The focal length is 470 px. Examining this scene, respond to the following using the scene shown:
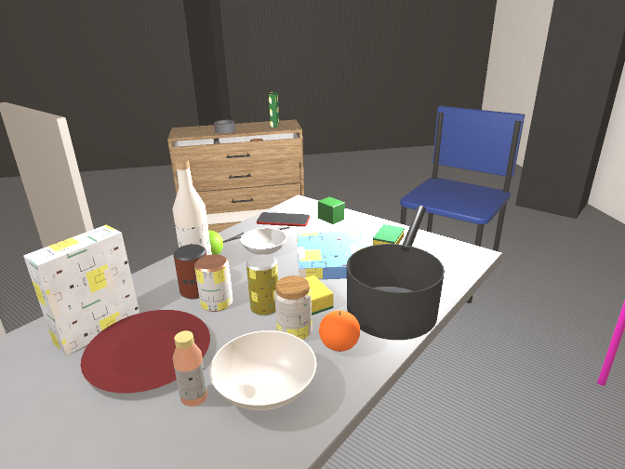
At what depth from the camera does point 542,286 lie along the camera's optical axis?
2.479m

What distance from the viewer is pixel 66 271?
876mm

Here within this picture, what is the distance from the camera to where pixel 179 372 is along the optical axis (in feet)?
2.538

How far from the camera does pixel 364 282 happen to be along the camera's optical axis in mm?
1097

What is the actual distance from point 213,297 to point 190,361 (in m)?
0.271

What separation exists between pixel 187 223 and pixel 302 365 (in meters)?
0.442

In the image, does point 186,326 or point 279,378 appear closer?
point 279,378

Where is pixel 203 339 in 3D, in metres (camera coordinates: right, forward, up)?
(-0.219, 0.941, -0.211)

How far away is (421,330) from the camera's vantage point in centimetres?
95.7

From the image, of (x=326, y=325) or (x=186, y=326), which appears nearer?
(x=326, y=325)

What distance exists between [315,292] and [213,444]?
0.399 metres

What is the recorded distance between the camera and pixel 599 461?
1.560 meters

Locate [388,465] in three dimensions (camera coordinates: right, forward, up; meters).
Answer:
(0.248, 1.550, -0.758)

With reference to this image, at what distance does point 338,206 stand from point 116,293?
69.6 cm

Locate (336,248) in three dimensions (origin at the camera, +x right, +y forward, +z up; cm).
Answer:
(6.2, 122.7, -3.8)

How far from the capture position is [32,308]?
93.44 inches

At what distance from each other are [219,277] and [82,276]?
270mm

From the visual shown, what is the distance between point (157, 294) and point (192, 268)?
134mm

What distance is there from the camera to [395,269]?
1099mm

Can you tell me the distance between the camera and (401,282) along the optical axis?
1.109 metres
